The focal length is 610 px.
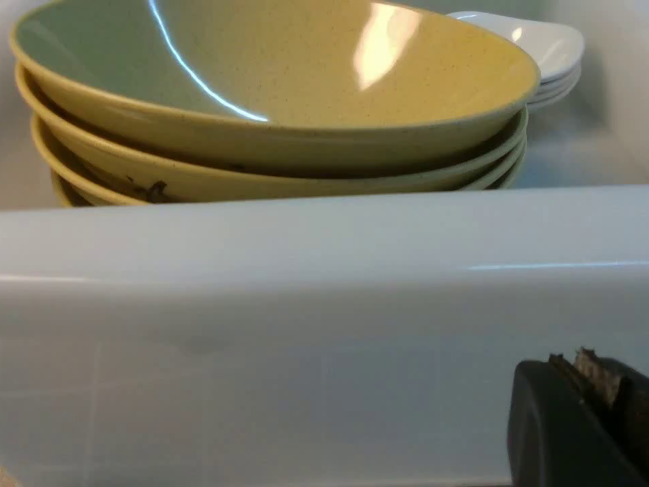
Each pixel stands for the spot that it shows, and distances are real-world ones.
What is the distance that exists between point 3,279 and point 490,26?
0.457 m

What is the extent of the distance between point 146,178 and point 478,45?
19.6cm

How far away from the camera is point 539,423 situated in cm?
9.6

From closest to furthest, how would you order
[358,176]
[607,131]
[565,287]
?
1. [565,287]
2. [358,176]
3. [607,131]

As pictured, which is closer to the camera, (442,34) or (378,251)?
(378,251)

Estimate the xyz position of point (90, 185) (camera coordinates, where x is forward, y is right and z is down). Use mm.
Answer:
(221, -84, -21)

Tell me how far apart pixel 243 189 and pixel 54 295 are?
80 millimetres

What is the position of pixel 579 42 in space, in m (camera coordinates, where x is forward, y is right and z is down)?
(0.451, 0.188, -0.148)

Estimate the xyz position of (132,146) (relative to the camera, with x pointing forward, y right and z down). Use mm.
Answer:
(206, -64, -32)

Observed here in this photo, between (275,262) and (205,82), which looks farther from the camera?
(205,82)

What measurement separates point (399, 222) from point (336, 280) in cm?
2.1

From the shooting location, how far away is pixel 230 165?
0.199 metres

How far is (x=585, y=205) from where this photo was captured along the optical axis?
13.7 centimetres

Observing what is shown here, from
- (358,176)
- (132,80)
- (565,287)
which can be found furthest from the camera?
(132,80)

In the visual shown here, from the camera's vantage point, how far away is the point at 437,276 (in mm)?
127

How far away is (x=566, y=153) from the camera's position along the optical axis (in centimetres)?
44.0

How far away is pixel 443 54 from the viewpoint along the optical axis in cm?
33.3

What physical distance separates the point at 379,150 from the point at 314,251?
75 millimetres

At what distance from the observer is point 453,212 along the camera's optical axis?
13.8 centimetres

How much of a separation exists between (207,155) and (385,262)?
9.2cm

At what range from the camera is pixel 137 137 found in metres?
0.202

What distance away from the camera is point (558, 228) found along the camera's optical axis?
0.132 m
